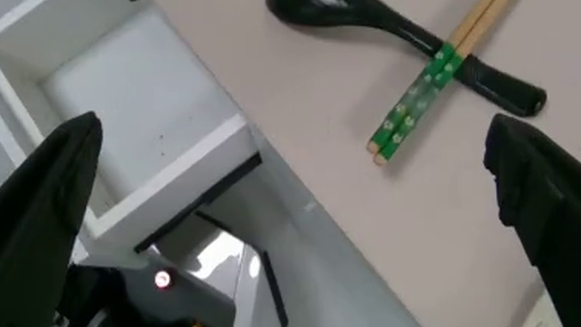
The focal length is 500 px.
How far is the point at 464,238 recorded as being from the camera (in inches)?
11.41

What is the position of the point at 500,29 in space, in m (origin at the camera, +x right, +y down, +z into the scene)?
(0.131, -0.084, 0.319)

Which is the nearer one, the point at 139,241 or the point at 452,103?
the point at 452,103

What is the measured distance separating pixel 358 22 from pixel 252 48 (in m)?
0.068

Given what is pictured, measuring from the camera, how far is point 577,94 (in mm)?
309

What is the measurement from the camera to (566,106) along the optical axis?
30.7 cm

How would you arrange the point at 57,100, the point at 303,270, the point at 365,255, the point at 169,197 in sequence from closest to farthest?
the point at 365,255 < the point at 169,197 < the point at 57,100 < the point at 303,270

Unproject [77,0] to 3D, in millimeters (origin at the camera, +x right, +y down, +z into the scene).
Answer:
(-306, -233, 691)

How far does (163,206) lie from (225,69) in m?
0.366

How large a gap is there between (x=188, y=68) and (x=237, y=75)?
479mm

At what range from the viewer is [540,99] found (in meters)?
0.293

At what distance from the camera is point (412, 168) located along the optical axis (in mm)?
299

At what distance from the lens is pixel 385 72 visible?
1.026ft

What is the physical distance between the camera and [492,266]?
0.286m

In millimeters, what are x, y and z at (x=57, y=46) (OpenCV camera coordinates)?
(-356, -177, 736)

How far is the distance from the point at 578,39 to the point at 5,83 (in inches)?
25.04

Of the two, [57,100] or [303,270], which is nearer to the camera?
[57,100]

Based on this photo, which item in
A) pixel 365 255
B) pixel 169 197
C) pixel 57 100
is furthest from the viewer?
pixel 57 100

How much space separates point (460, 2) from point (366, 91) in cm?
8.7

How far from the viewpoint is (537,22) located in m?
0.320

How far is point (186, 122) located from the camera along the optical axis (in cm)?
74.5

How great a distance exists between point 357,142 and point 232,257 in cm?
57.5

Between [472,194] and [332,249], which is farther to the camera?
[332,249]
